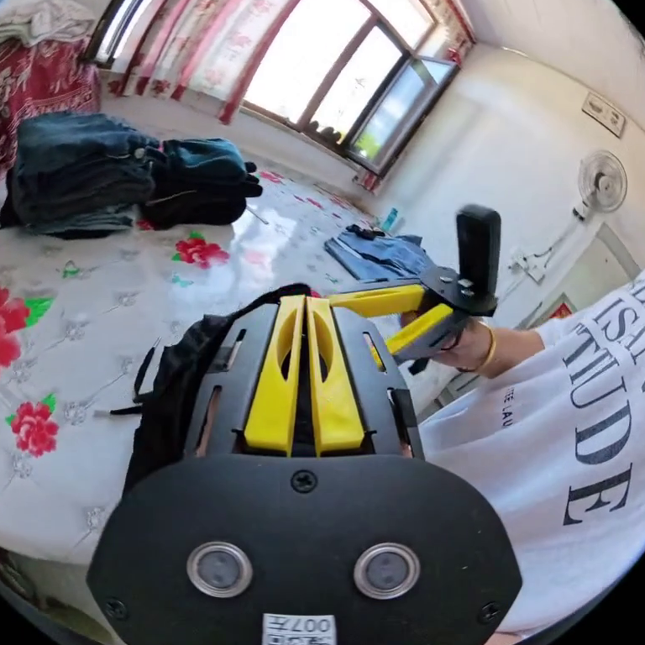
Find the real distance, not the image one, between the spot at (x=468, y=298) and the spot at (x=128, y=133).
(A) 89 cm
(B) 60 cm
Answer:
B
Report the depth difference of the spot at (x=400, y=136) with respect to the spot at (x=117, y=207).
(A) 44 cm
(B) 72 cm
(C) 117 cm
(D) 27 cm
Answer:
C
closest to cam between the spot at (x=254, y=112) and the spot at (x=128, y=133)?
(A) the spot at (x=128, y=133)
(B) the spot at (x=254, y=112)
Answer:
A
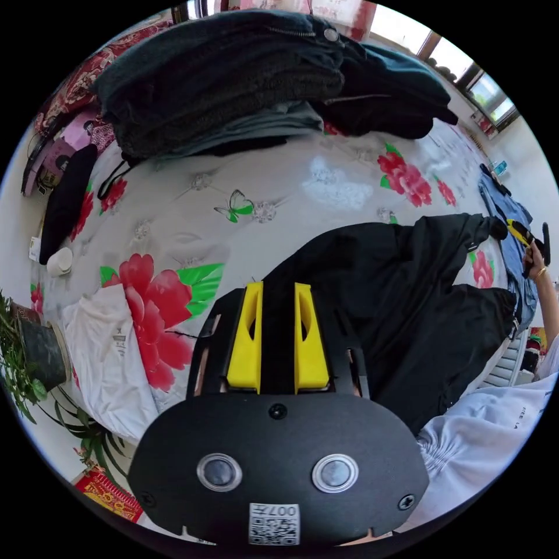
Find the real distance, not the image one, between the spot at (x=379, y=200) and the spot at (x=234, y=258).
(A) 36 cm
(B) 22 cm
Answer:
B
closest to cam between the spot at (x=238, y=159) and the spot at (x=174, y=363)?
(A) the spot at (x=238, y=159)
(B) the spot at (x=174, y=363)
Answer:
B
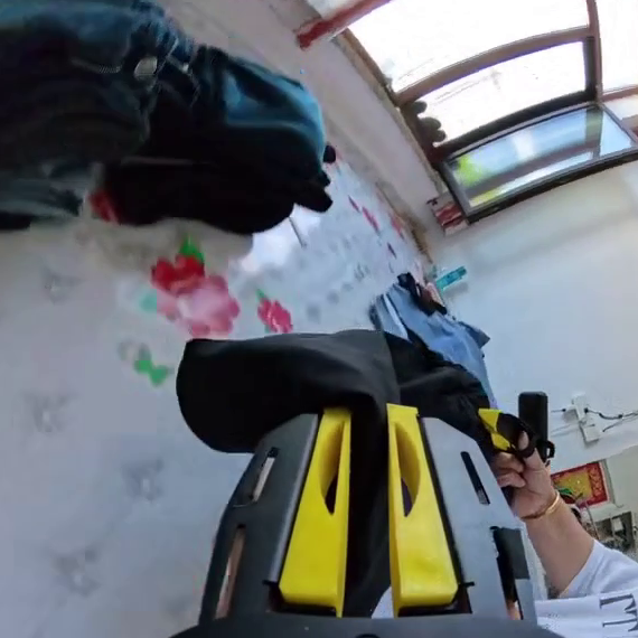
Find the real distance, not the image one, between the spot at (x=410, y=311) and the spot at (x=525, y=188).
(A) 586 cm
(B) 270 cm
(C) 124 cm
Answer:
C
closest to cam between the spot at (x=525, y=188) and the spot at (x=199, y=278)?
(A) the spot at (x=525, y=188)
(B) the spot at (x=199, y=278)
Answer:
B
